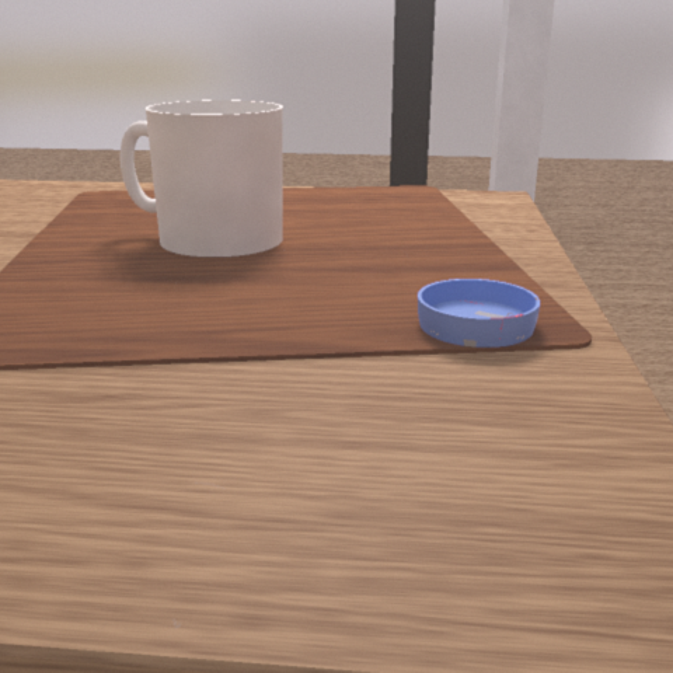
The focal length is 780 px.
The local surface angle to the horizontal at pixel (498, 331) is 85 deg.
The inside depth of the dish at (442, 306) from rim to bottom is 0.012 meters.
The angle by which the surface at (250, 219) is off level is 89 deg.
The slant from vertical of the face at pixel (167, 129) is 1 deg.
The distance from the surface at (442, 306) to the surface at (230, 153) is 0.178 meters.
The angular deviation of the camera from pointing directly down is 68 deg.
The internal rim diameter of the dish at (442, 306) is 0.059 meters.
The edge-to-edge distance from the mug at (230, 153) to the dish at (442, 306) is 0.155 meters.
